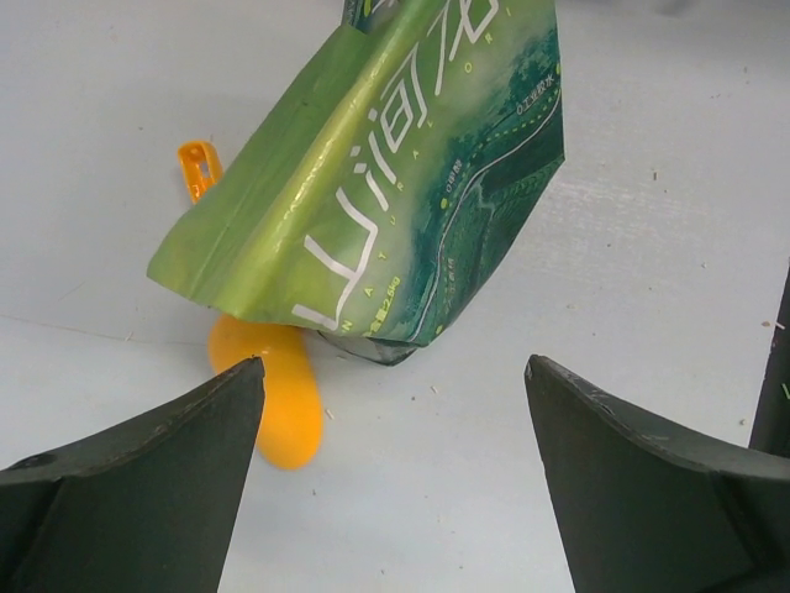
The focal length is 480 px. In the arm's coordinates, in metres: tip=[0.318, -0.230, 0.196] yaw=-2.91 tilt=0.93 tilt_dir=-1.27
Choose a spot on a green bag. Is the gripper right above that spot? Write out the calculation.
Green bag: pixel (393, 176)
Going straight down, the gripper lands at: (408, 344)
Error right in the picture ≈ -0.004 m
Error up in the picture ≈ 0.063 m
Picture right, in the arm's axes = (cos(yaw), sin(yaw)) = (cos(-2.91), sin(-2.91)) = (-0.973, -0.230)
Picture up, in the arm's axes = (-sin(yaw), cos(yaw)) = (0.230, -0.973)
Move = error right × picture right + error up × picture up = -0.004 × (-0.973, -0.230) + 0.063 × (0.230, -0.973) = (0.018, -0.060) m
Target = tip + move = (0.318, -0.230) + (0.018, -0.060) = (0.336, -0.290) m
Distance to move = √(0.018² + (-0.060)²) = 0.063 m
Lined up (within 0.02 m)? 0.063 ≥ 0.02, so no
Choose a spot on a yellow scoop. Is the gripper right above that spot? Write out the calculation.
Yellow scoop: pixel (291, 423)
Going straight down, the gripper lands at: (408, 344)
Error right in the picture ≈ -0.089 m
Error up in the picture ≈ -0.058 m
Picture right, in the arm's axes = (cos(yaw), sin(yaw)) = (cos(-2.91), sin(-2.91)) = (-0.973, -0.230)
Picture up, in the arm's axes = (-sin(yaw), cos(yaw)) = (0.230, -0.973)
Move = error right × picture right + error up × picture up = -0.089 × (-0.973, -0.230) + (-0.058) × (0.230, -0.973) = (0.073, 0.077) m
Target = tip + move = (0.318, -0.230) + (0.073, 0.077) = (0.391, -0.153) m
Distance to move = √(0.073² + 0.077²) = 0.106 m
Lined up (within 0.02 m)? 0.106 ≥ 0.02, so no
